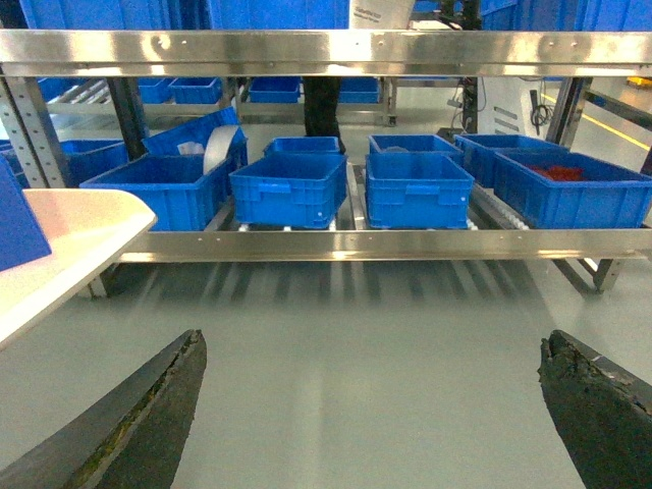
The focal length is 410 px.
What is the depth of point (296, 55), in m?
1.003
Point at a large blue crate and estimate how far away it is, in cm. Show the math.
Position in the image: (420, 191)
Edge pixels: (367, 190), (471, 190)
Size in the image = 471 - 367 = 104 px
Actual size: about 32.5 cm
Depth = focal length * actual size / size in the image = 410 * 32.5 / 104 = 128.1 cm
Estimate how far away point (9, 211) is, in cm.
30.9
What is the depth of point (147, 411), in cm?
7.3
